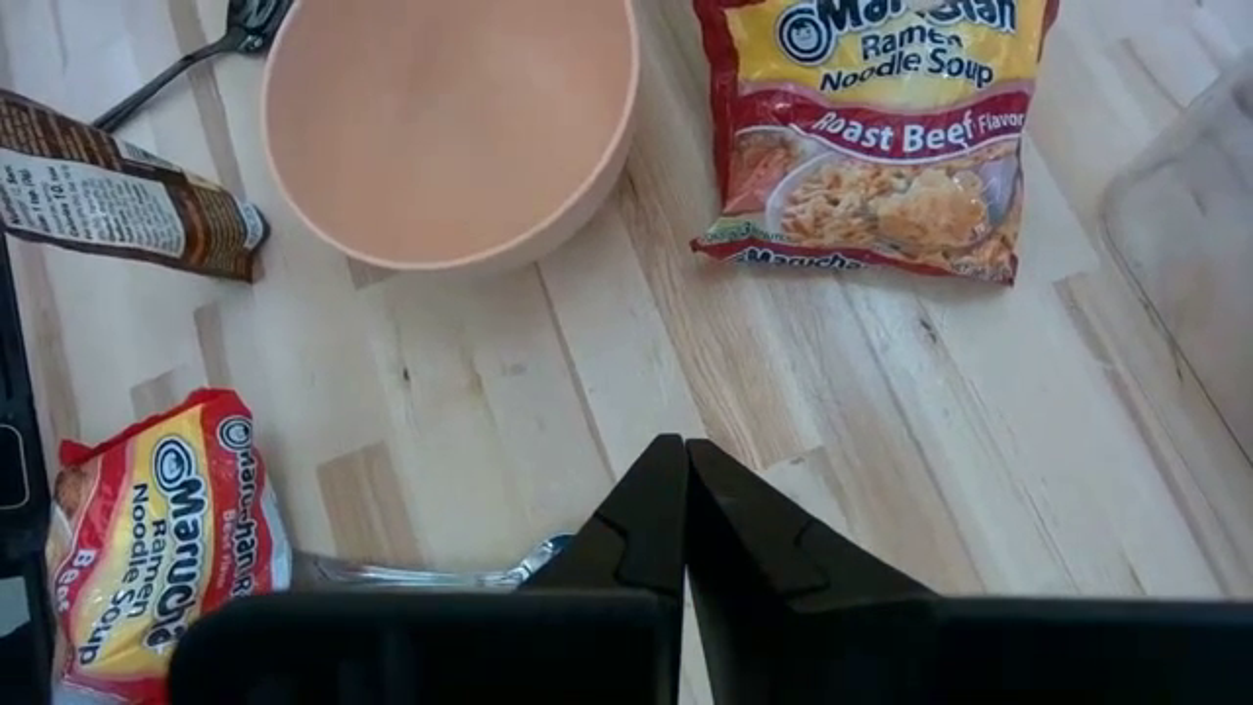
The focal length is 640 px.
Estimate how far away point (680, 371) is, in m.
0.278
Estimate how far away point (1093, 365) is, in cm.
25.2
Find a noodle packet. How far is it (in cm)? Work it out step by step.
Position in the image: (872, 91)
Endpoints: (716, 139), (1021, 141)
Size in pixels = √((1021 - 716)² + (141 - 139)²) = 305 px
Actual size ≈ 11.4 cm
Distance from the camera = focal length × actual size / size in pixels = 640 × 11.4 / 305 = 23.9 cm
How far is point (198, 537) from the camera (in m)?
0.246
